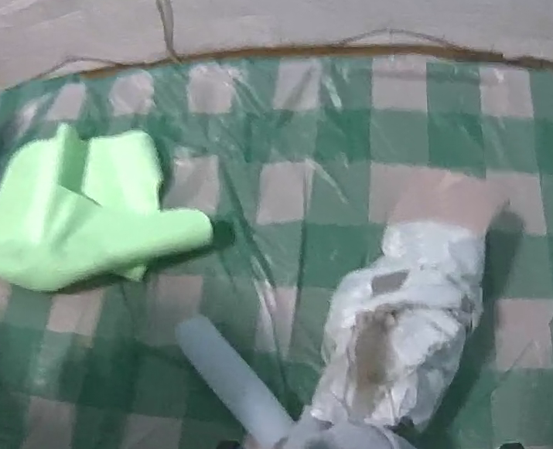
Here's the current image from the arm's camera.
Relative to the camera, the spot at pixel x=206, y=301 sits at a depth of 22.0 cm.
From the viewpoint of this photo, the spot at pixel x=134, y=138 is 26.8 cm away.
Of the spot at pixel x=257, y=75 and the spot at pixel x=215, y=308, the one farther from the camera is the spot at pixel x=257, y=75.
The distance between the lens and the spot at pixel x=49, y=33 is 90.9 cm.
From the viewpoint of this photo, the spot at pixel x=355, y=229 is 22.5 cm away.
